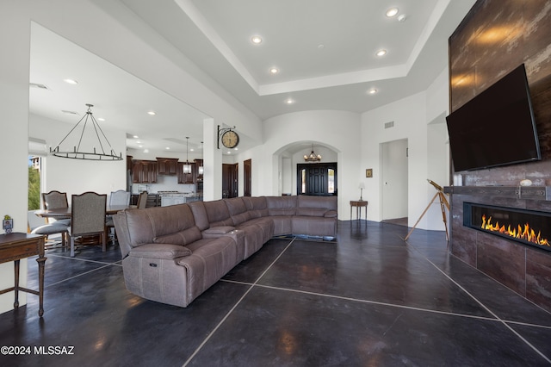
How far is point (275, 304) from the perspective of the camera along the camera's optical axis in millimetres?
2113

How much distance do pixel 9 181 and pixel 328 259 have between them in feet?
12.3

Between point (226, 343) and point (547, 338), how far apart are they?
245 centimetres

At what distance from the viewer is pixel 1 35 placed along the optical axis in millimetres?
1858

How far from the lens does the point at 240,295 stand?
2293 millimetres

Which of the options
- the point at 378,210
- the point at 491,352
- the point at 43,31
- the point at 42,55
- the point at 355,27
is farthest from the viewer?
the point at 378,210

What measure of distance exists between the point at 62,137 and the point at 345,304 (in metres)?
7.22

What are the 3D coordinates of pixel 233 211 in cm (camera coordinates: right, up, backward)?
(-83, -55, -425)

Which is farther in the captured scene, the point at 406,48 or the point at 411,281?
the point at 406,48

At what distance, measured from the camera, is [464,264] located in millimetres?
3172

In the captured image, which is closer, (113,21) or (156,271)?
(156,271)

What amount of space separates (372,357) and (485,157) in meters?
2.77

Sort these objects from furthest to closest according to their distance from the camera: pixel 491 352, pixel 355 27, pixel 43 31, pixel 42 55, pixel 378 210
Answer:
1. pixel 378 210
2. pixel 355 27
3. pixel 42 55
4. pixel 43 31
5. pixel 491 352

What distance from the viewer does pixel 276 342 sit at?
1.60 m

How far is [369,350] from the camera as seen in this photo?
1.52m

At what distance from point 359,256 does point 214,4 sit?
4.45 metres

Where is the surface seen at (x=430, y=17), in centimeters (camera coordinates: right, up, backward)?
(247, 263, -341)

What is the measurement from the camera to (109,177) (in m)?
6.19

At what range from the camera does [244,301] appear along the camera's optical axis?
2168 mm

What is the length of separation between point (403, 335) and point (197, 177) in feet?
31.7

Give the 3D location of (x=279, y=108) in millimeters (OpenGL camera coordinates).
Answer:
(124, 2387, -6891)

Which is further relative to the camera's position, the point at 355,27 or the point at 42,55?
the point at 355,27

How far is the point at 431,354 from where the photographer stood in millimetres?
1482
